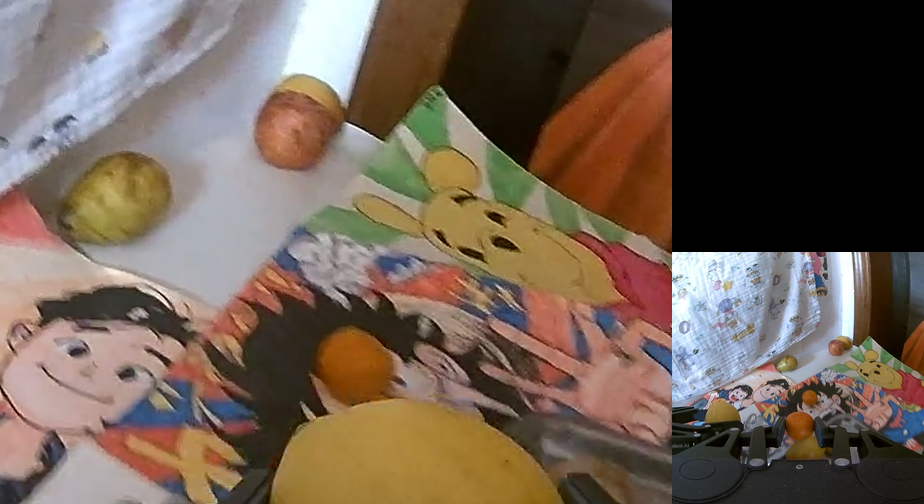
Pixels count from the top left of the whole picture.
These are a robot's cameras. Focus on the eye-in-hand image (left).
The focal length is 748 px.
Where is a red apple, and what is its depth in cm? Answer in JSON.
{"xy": [292, 125], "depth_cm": 56.1}
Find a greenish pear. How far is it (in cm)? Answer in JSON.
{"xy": [116, 210], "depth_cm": 38.4}
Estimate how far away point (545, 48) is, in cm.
82.3
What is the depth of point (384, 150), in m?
0.627
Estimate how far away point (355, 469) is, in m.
0.126
